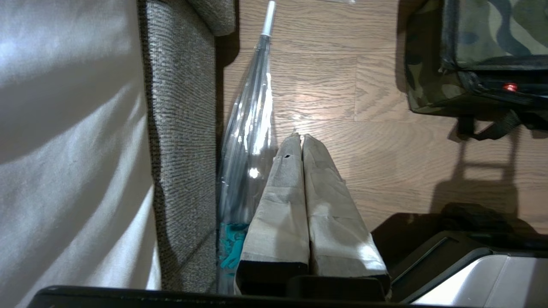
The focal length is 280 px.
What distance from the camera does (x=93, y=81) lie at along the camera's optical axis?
17.2 cm

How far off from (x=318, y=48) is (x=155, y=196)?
1.440ft

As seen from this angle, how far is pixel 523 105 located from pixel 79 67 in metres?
0.542

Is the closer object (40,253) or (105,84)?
(40,253)

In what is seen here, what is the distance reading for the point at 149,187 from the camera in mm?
244

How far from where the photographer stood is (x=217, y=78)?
56.2 centimetres

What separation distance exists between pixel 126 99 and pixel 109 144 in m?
0.041

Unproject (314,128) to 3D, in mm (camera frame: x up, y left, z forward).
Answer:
(61, -88, 567)

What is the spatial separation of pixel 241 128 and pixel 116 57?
1.131ft

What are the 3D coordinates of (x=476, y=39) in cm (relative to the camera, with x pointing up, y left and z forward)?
(16.4, -28.3, 37.7)

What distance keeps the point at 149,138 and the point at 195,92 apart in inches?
4.32

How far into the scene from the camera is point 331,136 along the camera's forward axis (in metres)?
0.567

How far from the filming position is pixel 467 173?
0.560 metres

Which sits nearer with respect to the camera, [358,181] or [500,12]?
[500,12]

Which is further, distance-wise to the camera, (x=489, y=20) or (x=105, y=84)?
(x=489, y=20)

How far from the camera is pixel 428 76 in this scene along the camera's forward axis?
0.470 metres

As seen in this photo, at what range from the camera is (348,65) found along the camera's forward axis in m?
0.553

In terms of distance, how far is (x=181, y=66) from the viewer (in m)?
0.298

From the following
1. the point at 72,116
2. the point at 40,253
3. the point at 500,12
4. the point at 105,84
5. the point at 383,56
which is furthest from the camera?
the point at 383,56

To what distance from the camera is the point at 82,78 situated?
0.162 meters

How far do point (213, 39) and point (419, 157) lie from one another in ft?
1.479

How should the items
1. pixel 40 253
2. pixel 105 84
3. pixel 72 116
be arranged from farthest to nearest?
pixel 105 84 > pixel 72 116 > pixel 40 253

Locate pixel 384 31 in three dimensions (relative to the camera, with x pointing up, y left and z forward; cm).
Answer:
(25.1, -22.3, 54.2)
